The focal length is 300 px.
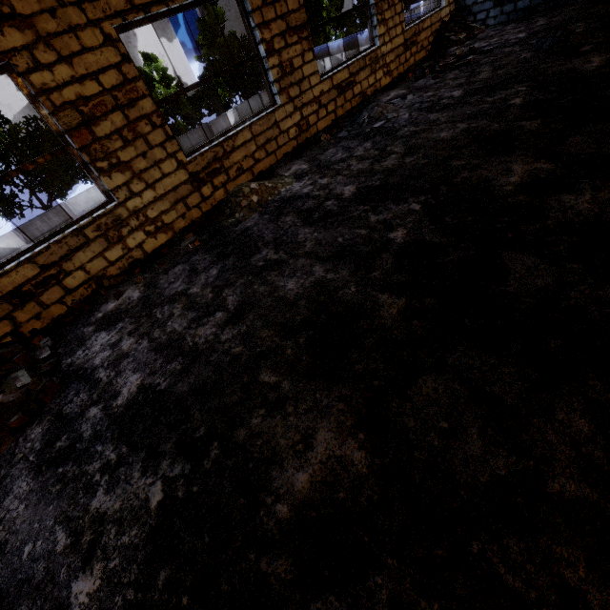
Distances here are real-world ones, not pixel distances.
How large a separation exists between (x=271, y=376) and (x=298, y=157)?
20.6ft

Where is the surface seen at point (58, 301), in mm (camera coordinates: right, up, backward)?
(-4329, 59, -5359)

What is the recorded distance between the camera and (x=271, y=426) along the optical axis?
2656mm

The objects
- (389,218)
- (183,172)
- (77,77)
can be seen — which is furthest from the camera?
(183,172)

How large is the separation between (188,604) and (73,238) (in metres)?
5.55

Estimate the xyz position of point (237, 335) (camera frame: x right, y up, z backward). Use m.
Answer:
(-0.80, -0.37, -3.62)

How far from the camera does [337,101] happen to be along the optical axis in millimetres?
8688

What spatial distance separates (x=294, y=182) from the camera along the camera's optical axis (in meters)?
6.44

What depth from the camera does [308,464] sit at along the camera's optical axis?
7.66 ft

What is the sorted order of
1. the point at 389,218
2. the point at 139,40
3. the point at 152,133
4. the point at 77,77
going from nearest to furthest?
the point at 389,218, the point at 77,77, the point at 152,133, the point at 139,40

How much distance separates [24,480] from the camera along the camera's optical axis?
3084 millimetres

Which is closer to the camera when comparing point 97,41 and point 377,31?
point 97,41

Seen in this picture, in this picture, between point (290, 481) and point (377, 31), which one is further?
point (377, 31)

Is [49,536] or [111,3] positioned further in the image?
[111,3]

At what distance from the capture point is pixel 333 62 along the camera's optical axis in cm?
3009

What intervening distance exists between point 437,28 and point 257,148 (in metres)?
9.47

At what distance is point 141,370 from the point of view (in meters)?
3.72

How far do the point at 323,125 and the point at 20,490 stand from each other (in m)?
9.44

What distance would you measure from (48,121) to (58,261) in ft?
7.10

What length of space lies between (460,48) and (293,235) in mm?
10191

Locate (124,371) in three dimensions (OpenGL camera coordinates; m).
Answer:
(-2.26, -0.83, -3.81)

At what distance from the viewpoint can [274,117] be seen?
7.39 m

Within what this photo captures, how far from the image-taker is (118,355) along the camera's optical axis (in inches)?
161
